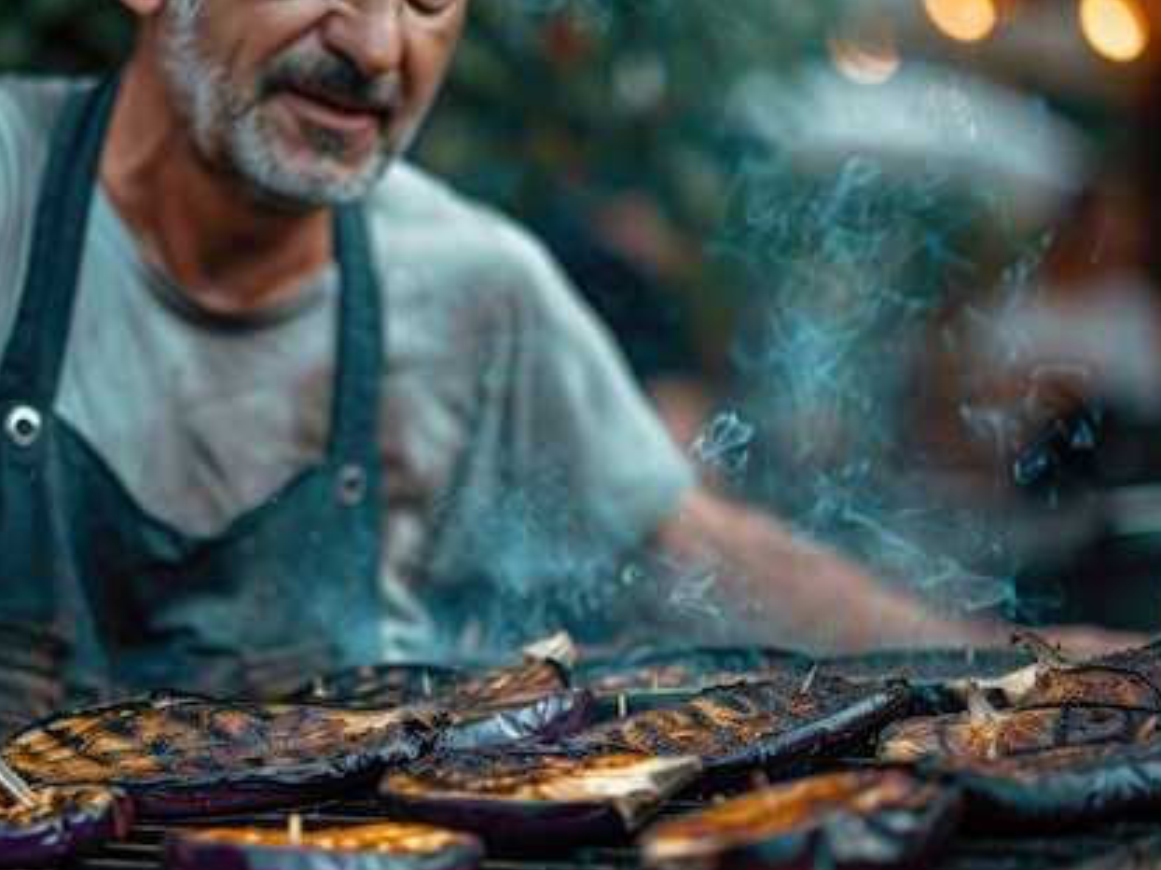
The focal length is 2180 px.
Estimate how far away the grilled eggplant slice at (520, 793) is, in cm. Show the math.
Edge pixels: (378, 783), (691, 783)
Physical size ≈ 32.7 cm
Size in the image = 691 - 378 = 313 px
Distance from the camera = focal length × physical size / size in the image = 2180 × 32.7 / 313 = 227.8 cm
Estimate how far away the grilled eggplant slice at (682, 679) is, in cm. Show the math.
Edge pixels: (590, 688), (812, 659)
Physical size ≈ 34.5 cm
Size in the image = √((812 - 590)² + (688 - 659)²) = 224 px
Distance from the camera = focal length × physical size / size in the image = 2180 × 34.5 / 224 = 335.8 cm
